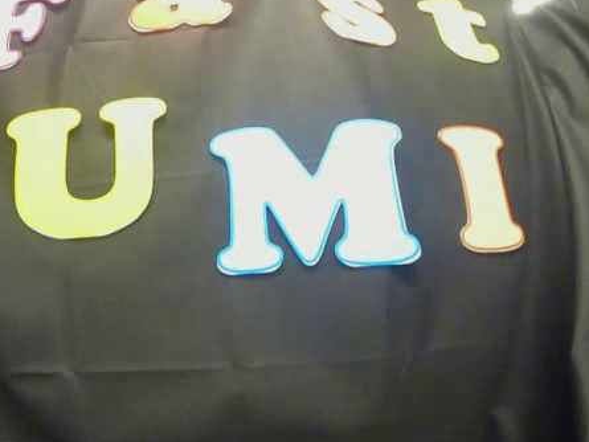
In camera coordinates, the spot at column 293, row 254 has a depth of 76.6 centimetres.
The distance from the camera to the spot at column 174, row 346 is 70.2 centimetres.
Seen from the camera, the spot at column 299, row 438 lies at a depth of 69.2 centimetres.
The camera is separated from the spot at column 152, row 189 by 77.7 centimetres.
Measured from the camera, the spot at column 524, row 420 is 77.3 centimetres away.
The vector from the spot at column 97, row 7 to the spot at column 524, row 420 has a length of 146.6 centimetres.
As far as I can tell, the spot at column 162, row 21 is 88.0 centimetres from the camera.
